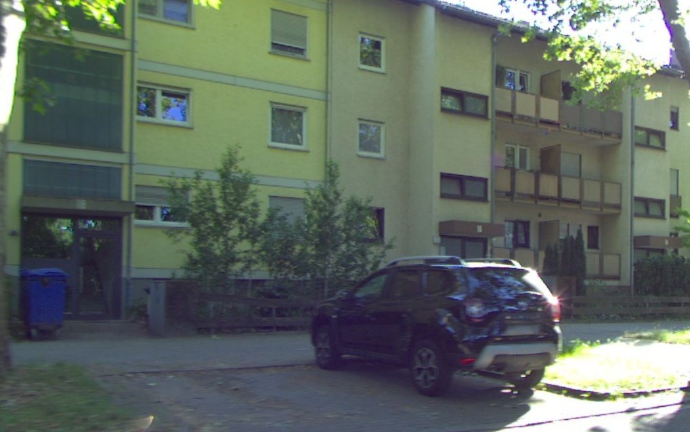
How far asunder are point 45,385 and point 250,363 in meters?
3.44

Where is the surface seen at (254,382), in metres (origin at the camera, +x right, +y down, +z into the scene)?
(-1.18, 2.07, 8.54)

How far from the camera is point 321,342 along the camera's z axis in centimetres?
1039

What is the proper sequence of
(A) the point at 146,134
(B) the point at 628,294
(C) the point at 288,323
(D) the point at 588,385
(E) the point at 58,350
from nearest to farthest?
(D) the point at 588,385, (E) the point at 58,350, (C) the point at 288,323, (A) the point at 146,134, (B) the point at 628,294

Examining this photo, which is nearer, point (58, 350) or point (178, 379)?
point (178, 379)

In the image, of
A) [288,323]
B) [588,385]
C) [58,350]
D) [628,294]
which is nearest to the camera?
[588,385]

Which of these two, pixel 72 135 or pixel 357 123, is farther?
pixel 357 123

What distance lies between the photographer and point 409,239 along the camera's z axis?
74.2 ft

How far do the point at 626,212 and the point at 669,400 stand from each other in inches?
807

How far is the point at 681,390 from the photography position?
334 inches

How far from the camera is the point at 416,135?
22.6 meters

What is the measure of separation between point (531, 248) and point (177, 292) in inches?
586

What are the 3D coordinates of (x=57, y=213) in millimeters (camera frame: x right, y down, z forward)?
(-7506, -49, 17575)

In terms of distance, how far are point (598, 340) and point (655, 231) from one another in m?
14.8

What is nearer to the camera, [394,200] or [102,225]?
[102,225]

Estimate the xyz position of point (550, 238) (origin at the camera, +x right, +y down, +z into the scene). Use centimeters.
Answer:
(779, 82, 2526)

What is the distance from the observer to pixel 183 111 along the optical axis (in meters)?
19.4

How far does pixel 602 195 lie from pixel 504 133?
4925 mm

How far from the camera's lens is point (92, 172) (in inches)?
657

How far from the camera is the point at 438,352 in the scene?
783 centimetres

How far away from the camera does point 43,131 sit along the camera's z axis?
16170 mm

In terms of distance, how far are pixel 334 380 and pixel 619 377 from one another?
378 centimetres

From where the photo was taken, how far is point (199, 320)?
46.1ft
